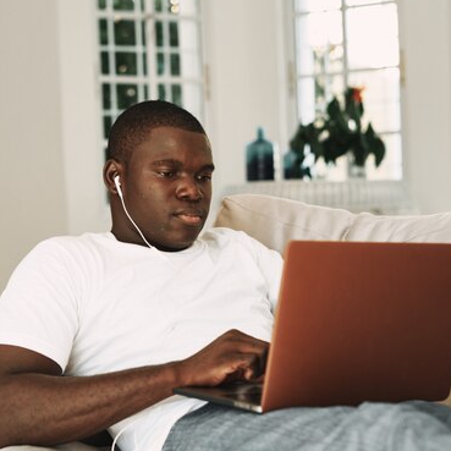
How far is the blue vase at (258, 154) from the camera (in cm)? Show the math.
Edges: (258, 127), (260, 181)
Physical size ≈ 27.2 cm
Apparent size = √((260 - 258)² + (181 - 127)²) = 54 px
Focal length ≈ 950 px
Depth = focal length · physical size / apparent size = 950 · 27.2 / 54 = 478.5 cm
